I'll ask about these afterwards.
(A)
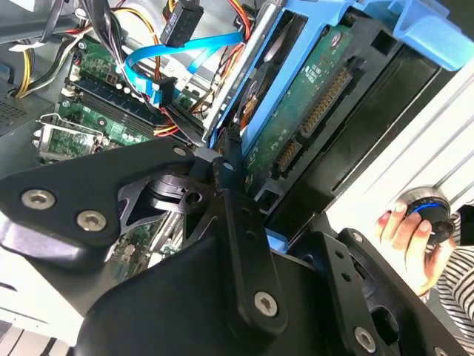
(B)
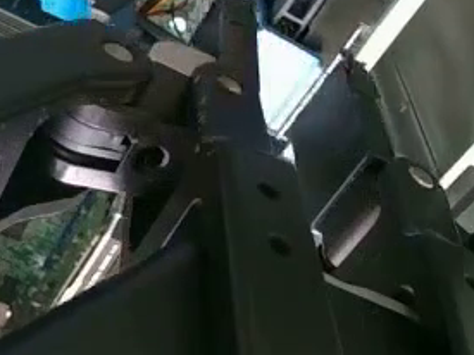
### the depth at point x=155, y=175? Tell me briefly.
Close to 10.8 cm.

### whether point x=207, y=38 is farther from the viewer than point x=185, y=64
Yes

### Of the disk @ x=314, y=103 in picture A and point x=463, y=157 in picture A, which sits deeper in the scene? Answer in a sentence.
I'd go with point x=463, y=157 in picture A.

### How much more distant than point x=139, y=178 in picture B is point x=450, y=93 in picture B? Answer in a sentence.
Point x=450, y=93 in picture B is farther by 15.2 cm.

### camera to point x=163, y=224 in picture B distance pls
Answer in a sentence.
Its depth is about 10.2 cm.

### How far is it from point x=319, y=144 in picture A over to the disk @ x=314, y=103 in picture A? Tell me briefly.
Estimated: 1.4 cm.

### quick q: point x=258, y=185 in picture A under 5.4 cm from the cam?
No

